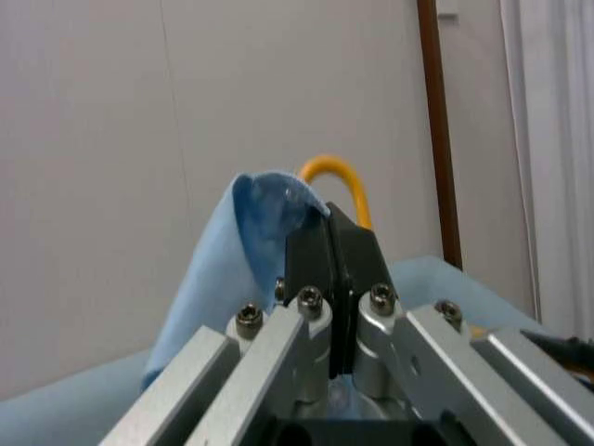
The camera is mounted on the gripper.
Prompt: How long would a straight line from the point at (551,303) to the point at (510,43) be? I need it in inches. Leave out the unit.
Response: 26.5

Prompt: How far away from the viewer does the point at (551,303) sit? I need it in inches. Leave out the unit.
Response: 38.9

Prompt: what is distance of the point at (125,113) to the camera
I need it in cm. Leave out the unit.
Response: 62.4

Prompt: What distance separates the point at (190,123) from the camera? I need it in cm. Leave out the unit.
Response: 67.4

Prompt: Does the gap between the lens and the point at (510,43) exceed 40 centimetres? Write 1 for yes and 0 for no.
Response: 1

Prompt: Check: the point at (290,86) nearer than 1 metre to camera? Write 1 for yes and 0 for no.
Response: 1

